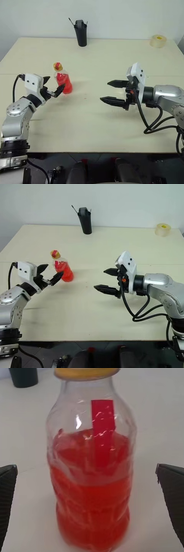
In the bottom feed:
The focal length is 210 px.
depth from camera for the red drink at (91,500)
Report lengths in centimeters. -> roughly 13.8 cm
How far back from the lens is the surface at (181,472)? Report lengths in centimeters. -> roughly 8.7 cm
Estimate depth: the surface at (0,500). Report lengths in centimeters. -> roughly 7.6 cm
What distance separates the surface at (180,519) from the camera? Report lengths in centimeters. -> roughly 8.7 cm
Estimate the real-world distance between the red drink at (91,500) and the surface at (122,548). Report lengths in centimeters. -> roughly 6.4 cm
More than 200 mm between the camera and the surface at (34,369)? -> yes
